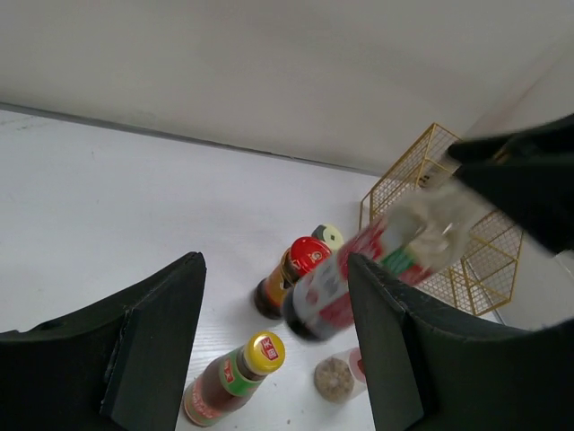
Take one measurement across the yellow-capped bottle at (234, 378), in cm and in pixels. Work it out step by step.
Physical span ~ 4.6 cm
Endpoints: (215, 360), (251, 395)
Apparent span = sqrt((251 - 215)**2 + (395 - 360)**2) = 50 px
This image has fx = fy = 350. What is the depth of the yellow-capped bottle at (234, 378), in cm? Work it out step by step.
Distance from the camera = focal length * physical span / apparent span = 350 * 4.6 / 50 = 32.2 cm
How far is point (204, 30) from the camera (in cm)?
53.1
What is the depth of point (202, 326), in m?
0.463
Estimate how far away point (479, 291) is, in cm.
81.4
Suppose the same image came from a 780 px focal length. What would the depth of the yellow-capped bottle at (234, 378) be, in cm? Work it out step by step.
Distance from the camera = focal length * physical span / apparent span = 780 * 4.6 / 50 = 71.8 cm
